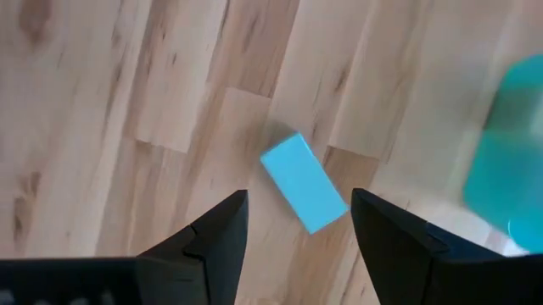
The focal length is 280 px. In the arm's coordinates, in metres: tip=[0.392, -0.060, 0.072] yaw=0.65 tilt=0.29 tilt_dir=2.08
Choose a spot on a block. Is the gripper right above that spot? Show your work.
Block: at (291, 163)
Spot straight below the gripper: (289, 174)
Gap right in the picture ~ 0.001 m
Gap up in the picture ~ 0.007 m
Picture right, in the arm's axes = (cos(yaw), sin(yaw)) = (cos(0.65), sin(0.65)) = (0.796, 0.605)
Picture up, in the arm's axes = (-sin(yaw), cos(yaw)) = (-0.605, 0.796)
Move = gap right * picture right + gap up * picture up = 0.001 * (0.796, 0.605) + 0.007 * (-0.605, 0.796) = (-0.003, 0.006) m
Goal = tip + move = (0.392, -0.060) + (-0.003, 0.006) = (0.389, -0.054) m
Length of the move = sqrt((-0.003)**2 + 0.006**2) = 0.007 m
Lined up (within 0.02 m)? 0.007 < 0.02, so yes
